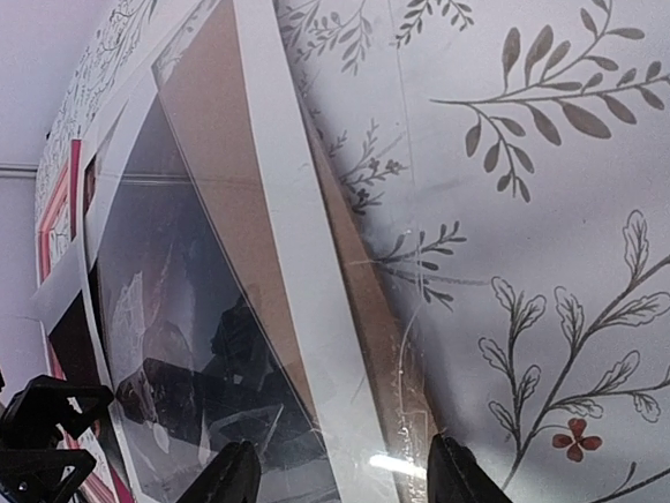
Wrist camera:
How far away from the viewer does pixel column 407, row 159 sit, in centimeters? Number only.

11.2

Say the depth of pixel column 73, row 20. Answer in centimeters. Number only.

38.6

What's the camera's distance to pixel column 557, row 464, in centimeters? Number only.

8.1

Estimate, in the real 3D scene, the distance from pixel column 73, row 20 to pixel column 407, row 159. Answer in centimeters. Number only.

54.5

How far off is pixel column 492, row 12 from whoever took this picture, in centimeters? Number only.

9.1

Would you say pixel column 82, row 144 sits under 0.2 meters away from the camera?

no

